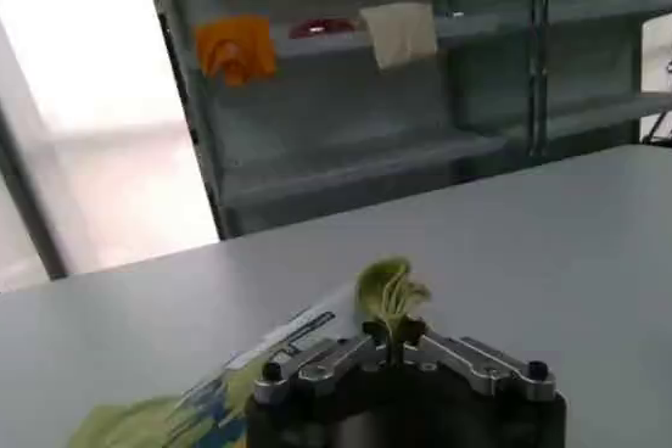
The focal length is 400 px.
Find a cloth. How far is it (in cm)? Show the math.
Position in the image: (235, 46)
Opposite edges: (198, 60), (272, 43)
Apparent size = sqrt((272 - 198)**2 + (60 - 43)**2) = 76 px
Physical size ~ 18.3 cm
Depth = focal length * physical size / apparent size = 400 * 18.3 / 76 = 96.3 cm
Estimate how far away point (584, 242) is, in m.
0.430
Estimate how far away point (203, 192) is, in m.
1.588
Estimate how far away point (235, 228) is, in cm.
144.1
